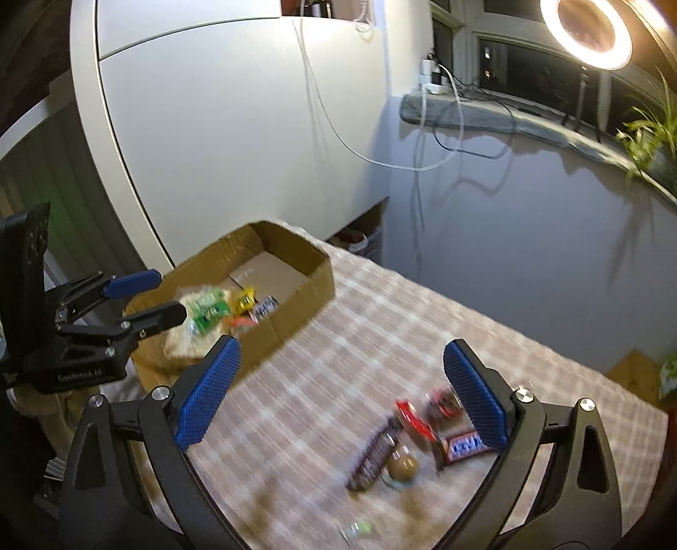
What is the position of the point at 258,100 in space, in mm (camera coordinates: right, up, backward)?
(-137, 283, -360)

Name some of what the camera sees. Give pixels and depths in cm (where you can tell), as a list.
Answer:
- box (313, 271)
- small green wrapper (360, 529)
- brown bar (377, 457): 16.9 cm

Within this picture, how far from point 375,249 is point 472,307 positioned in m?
0.398

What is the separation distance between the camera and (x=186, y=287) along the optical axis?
1.107 ft

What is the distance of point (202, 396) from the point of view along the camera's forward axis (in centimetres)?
7.2

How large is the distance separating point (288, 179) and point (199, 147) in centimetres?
20.0

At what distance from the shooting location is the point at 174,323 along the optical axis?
6.07 inches

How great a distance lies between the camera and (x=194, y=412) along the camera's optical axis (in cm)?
6.6

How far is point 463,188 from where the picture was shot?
0.609 m

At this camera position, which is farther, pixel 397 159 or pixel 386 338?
pixel 397 159

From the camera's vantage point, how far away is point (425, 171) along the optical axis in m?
0.664

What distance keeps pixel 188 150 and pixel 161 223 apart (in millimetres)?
118

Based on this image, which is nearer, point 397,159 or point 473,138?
point 473,138

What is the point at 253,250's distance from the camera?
0.408m

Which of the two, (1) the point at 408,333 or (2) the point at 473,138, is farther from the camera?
(2) the point at 473,138

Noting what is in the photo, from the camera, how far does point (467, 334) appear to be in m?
0.278

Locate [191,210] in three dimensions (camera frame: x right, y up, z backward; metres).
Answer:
(-0.237, 0.093, -0.363)

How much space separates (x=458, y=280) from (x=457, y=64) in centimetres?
104.1
